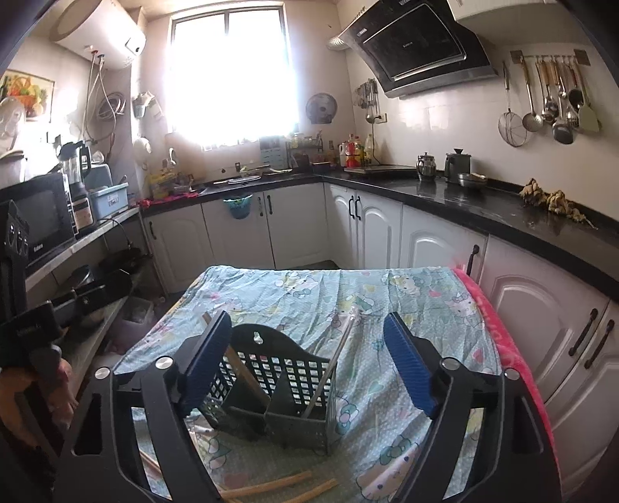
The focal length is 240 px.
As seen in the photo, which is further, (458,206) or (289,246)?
(289,246)

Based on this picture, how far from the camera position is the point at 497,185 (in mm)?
806

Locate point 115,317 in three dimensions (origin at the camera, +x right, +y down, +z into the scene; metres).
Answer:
(-0.960, 0.314, 0.868)

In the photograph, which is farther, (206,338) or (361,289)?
(361,289)

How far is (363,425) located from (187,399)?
283 millimetres

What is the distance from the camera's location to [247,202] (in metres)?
1.360

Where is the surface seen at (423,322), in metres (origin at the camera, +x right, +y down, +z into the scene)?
(0.229, 0.135, 0.419)

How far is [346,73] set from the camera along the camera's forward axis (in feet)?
5.719

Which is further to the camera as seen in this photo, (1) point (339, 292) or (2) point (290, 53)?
(2) point (290, 53)

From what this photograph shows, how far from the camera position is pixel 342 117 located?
73.84 inches

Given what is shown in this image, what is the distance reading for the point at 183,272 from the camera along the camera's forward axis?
4.869ft

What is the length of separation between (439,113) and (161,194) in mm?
2034

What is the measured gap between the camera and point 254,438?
24.4 centimetres

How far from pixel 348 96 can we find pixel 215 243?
172.6cm

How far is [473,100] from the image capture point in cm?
77.3

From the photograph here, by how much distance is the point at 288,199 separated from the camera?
1.517 metres

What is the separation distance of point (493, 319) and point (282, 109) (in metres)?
2.087

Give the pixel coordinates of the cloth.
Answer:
(270,490)
